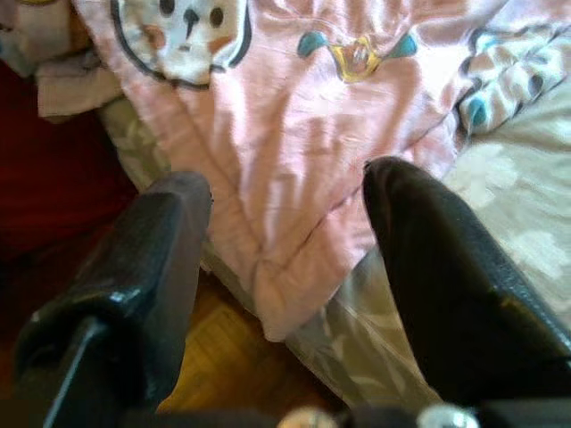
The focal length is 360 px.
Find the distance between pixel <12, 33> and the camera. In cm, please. 45.9 centimeters
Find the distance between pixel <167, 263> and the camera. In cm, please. 6.1 centimeters
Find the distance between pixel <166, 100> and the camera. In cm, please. 38.9 centimeters
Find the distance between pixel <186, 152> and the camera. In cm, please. 37.5 centimeters
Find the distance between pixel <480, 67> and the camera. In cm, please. 37.4 centimeters
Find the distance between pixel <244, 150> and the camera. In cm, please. 33.8 centimeters
